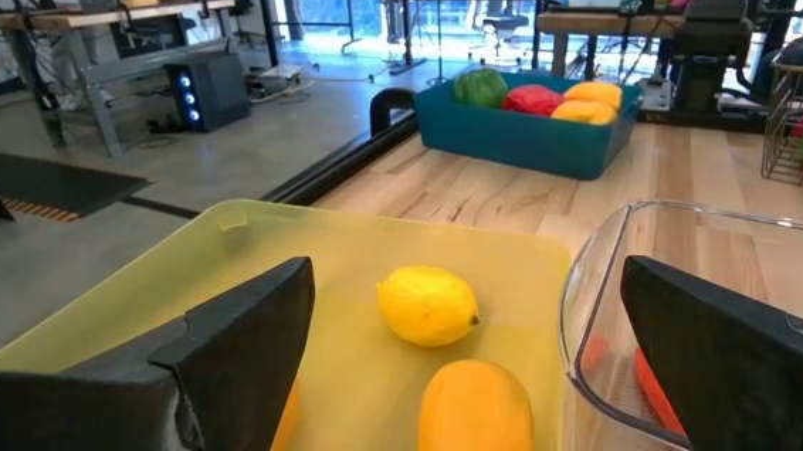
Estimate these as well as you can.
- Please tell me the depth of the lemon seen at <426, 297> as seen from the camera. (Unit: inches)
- Its depth is about 10.8 in.
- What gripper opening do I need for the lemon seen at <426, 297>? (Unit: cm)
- 5.7 cm wide.
